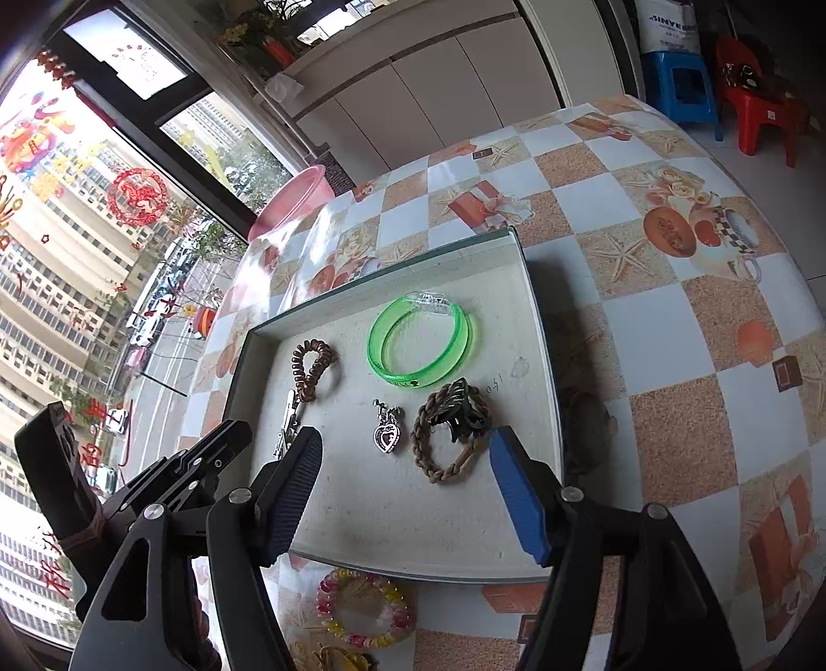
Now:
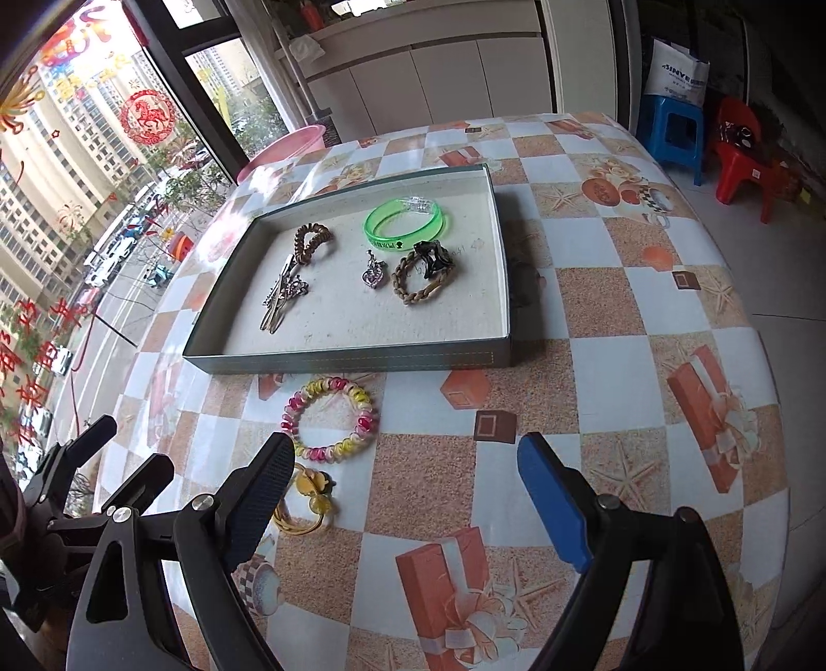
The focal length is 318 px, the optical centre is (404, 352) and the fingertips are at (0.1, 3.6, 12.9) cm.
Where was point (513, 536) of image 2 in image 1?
out of view
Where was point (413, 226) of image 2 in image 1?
[429, 347]
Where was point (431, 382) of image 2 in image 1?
[469, 588]
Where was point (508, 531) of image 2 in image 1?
out of view
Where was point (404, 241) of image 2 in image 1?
[420, 380]
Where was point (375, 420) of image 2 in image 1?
[411, 618]
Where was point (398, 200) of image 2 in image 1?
[405, 298]
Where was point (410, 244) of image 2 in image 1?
[429, 380]
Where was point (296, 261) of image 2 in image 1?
[299, 399]
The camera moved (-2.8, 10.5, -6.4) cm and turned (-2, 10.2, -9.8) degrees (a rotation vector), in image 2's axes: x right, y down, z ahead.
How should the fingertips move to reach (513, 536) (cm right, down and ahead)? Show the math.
Same point in image 1: out of view, so can't triangulate
Depth ~ 14.8 cm
Right of the camera ~ 6.1 cm
Down from the camera ~ 10.2 cm
From the fingertips = (right, down, depth) - fingertips = (6.1, 10.2, 14.8) - (0.1, 3.6, 12.9) = (6.0, 6.6, 1.9) cm
If I closed now, would that point be between the fingertips? no
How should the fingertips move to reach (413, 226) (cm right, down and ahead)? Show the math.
Same point in image 1: (429, 347)
Lens distortion: small
Corrected for the turn = (429, 347) rotated by (2, -10.2, 9.8) degrees = (374, 335)
Parallax in y = 335 - 226 = 109 px
Pixels from centre = 335 - 352 = -17 px
Depth = (focal length * move down - pixels from centre * move ahead) / parallax = (318 * 10.5 - (-17) * (-6.4)) / 109 = (3339 - 108.8) / 109 = 3230.2 / 109 = 29.6 cm
Right of the camera ~ 0.8 cm
Down from the camera ~ -12.5 cm
From the fingertips = (right, down, depth) - fingertips = (0.8, -12.5, 29.6) - (0.1, 3.6, 12.9) = (0.7, -16.1, 16.7) cm
If I closed now, would that point be between the fingertips? no
